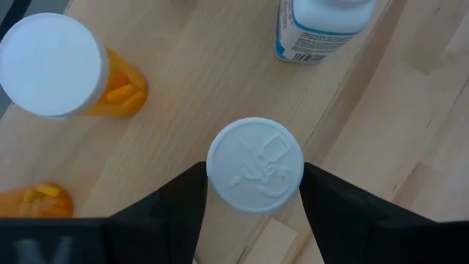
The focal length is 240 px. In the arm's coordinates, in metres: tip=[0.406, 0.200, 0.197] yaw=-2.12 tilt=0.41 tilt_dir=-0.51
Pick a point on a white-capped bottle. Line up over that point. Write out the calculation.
White-capped bottle: pixel (255, 165)
Where the gripper would land: (258, 175)
Offset right in the picture ≈ -0.003 m
Offset up in the picture ≈ 0.006 m
Picture right, in the arm's axes = (cos(yaw), sin(yaw)) = (cos(-2.12), sin(-2.12)) = (-0.522, -0.853)
Picture up, in the arm's axes = (-sin(yaw), cos(yaw)) = (0.853, -0.522)
Move = offset right · picture right + offset up · picture up = -0.003 · (-0.522, -0.853) + 0.006 · (0.853, -0.522) = (0.007, -0.001) m
Target = tip + move = (0.406, 0.200) + (0.007, -0.001) = (0.413, 0.199) m
Length of the move = √(0.007² + (-0.001)²) = 0.007 m
Lined up before moving (within 0.02 m)? 0.007 < 0.02, so yes
